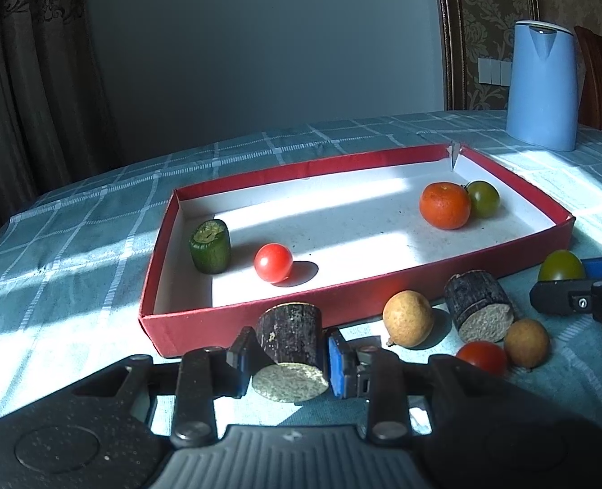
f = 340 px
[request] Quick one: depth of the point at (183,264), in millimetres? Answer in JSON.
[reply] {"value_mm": 259}
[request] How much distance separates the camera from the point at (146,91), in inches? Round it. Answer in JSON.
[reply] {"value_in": 42}
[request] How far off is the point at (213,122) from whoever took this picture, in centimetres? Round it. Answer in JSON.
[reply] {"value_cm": 115}
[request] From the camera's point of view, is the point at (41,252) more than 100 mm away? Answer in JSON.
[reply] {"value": true}
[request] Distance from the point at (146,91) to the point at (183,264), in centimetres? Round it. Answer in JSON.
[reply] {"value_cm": 111}
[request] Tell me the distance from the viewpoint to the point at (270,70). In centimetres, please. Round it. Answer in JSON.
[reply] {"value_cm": 105}
